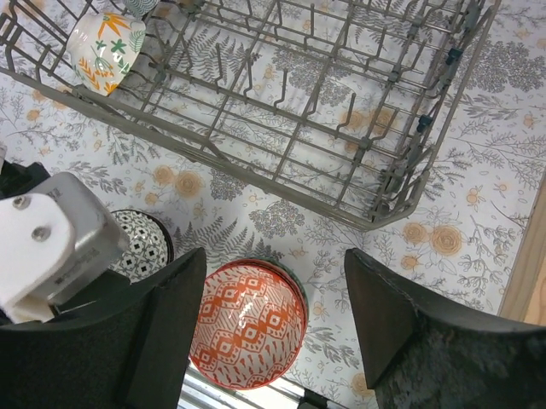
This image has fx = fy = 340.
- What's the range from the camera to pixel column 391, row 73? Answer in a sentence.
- It's 18.0 inches away.
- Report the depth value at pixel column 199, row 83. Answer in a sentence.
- Pixel column 199, row 83 sits about 18.6 inches away.
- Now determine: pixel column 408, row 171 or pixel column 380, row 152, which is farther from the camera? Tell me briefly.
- Probably pixel column 380, row 152.
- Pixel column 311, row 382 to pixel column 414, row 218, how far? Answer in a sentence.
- I'd say 9.8 inches.
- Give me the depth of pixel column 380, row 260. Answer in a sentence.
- Its depth is about 17.2 inches.
